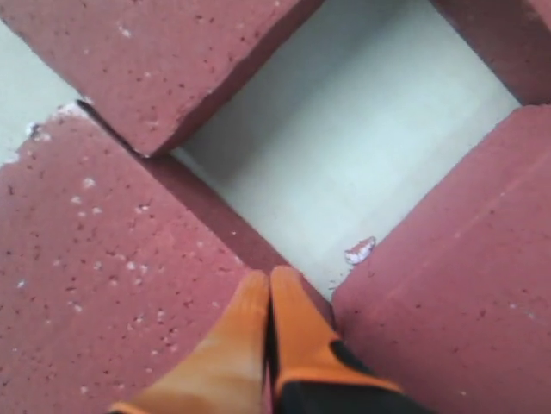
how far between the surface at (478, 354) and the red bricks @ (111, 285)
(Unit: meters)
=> 0.13 meters
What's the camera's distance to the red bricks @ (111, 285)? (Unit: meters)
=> 0.15 meters
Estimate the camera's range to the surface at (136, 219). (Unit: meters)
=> 0.15 meters
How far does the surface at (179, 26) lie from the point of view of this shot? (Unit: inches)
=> 5 inches
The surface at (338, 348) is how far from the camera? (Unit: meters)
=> 0.08 meters
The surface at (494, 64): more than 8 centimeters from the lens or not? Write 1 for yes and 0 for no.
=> 1
